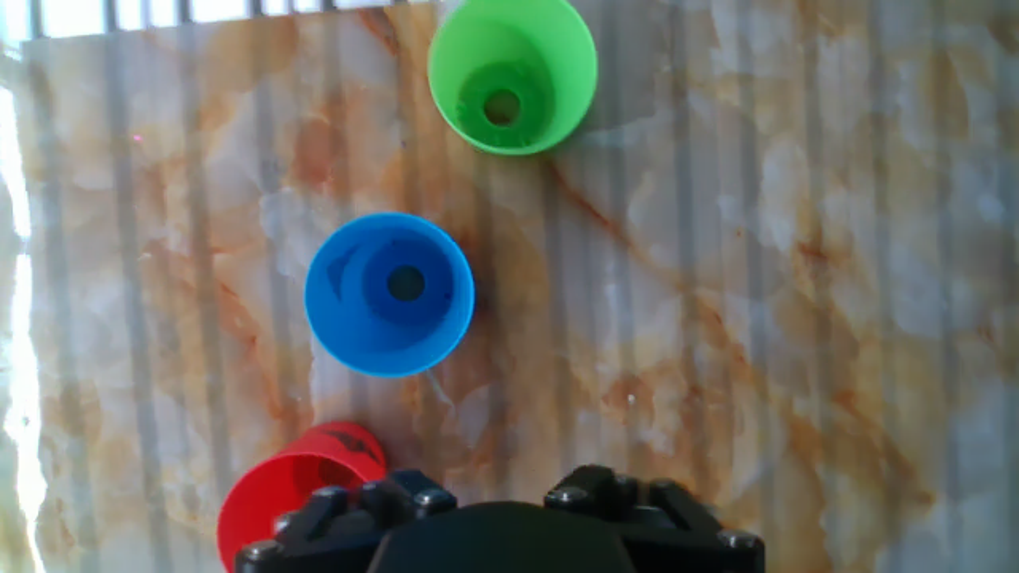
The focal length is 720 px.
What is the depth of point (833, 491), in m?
0.437
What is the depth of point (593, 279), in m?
0.419
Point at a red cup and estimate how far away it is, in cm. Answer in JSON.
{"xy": [335, 456], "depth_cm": 32.6}
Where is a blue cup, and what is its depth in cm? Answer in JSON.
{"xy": [390, 280], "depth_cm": 41.1}
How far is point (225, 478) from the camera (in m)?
0.411
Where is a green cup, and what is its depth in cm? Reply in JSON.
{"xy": [511, 56], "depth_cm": 39.5}
